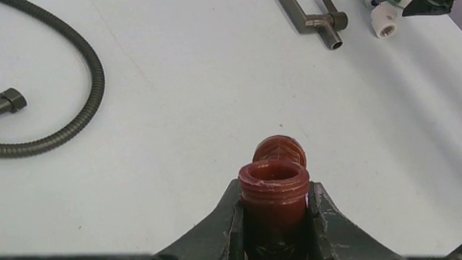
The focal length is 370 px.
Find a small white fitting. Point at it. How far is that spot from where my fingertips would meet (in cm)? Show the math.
Where the fingertips would meet: pixel (280, 190), depth: about 14.9 cm
Small white fitting: pixel (384, 14), depth: about 64.6 cm
Ahead = object depth - fingertip depth = 64.6 - 14.9 = 49.7 cm
Right of the fingertips: about 17.4 cm
Down from the fingertips: about -24.6 cm
Total distance = sqrt(ahead^2 + right^2 + down^2) = sqrt(49.7^2 + 17.4^2 + (-24.6)^2) = 58.1 cm
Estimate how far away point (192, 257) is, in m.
0.076
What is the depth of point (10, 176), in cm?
34.5
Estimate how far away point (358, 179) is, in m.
0.485
